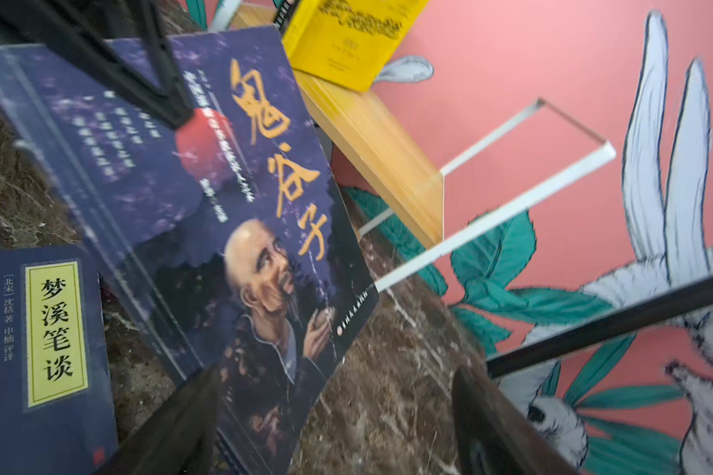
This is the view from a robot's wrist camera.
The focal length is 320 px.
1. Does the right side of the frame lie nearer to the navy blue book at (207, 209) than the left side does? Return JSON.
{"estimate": "no"}
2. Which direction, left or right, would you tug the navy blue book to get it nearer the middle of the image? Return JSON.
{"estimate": "right"}
